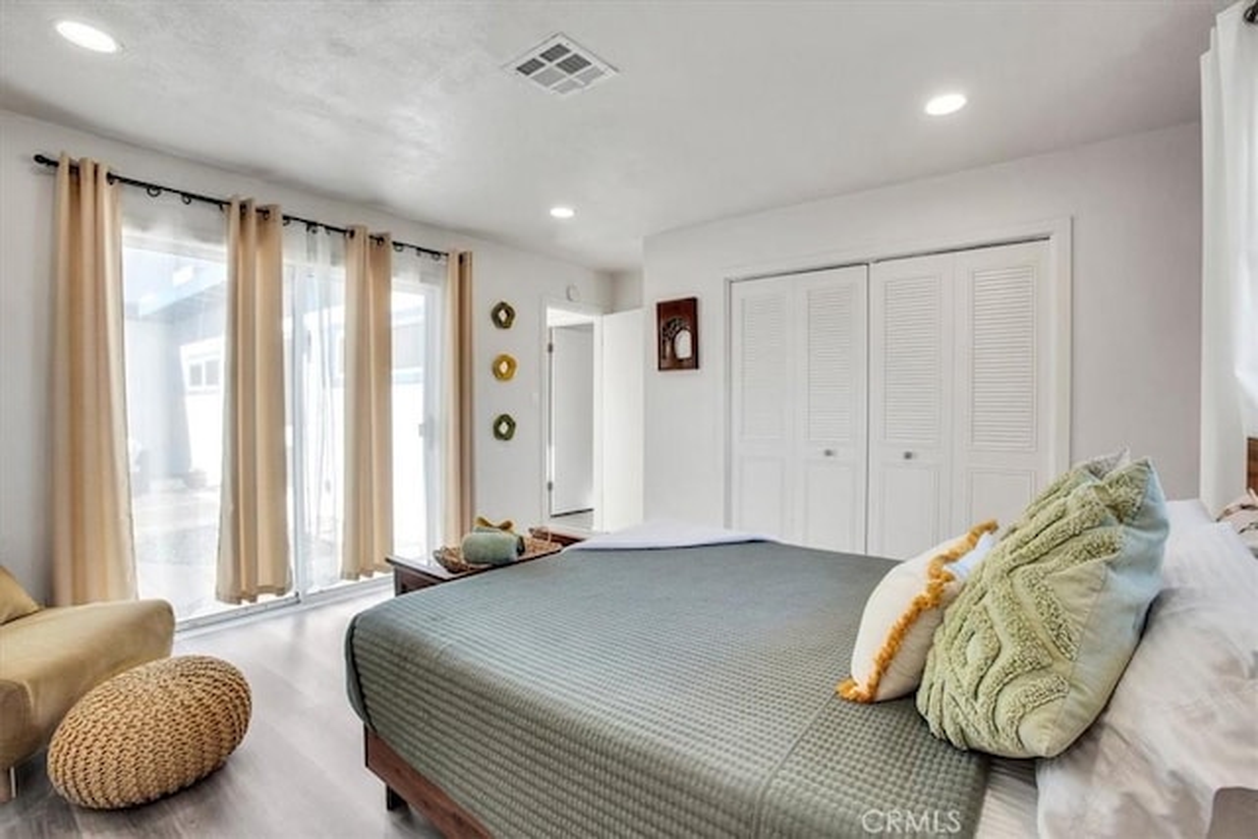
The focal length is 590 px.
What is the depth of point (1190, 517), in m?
1.48
